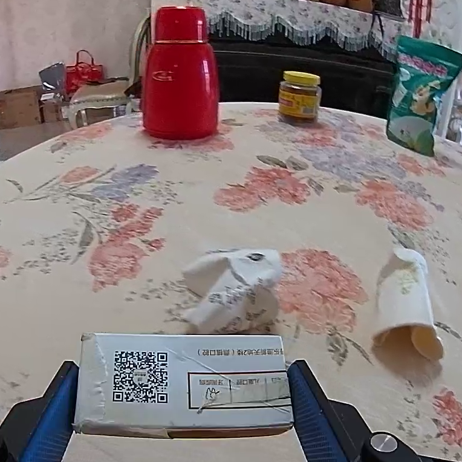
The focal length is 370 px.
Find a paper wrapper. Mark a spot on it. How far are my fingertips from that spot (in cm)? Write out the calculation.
Where the fingertips would meet: pixel (187, 379), depth ≈ 12.9 cm
Paper wrapper: pixel (234, 284), depth ≈ 24.8 cm
Forward = object depth − fingertip depth = 24.8 − 12.9 = 11.9 cm
Right of the fingertips ≈ 3.2 cm
Down from the fingertips ≈ -3.1 cm
Total distance = √(forward² + right² + down²) = √(11.9² + 3.2² + (-3.1)²) = 12.7 cm
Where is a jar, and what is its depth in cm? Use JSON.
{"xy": [301, 91], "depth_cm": 67.5}
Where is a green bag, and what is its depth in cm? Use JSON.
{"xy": [429, 69], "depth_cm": 55.7}
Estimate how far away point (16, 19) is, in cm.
301.7
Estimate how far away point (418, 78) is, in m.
0.58
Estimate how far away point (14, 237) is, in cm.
37.4
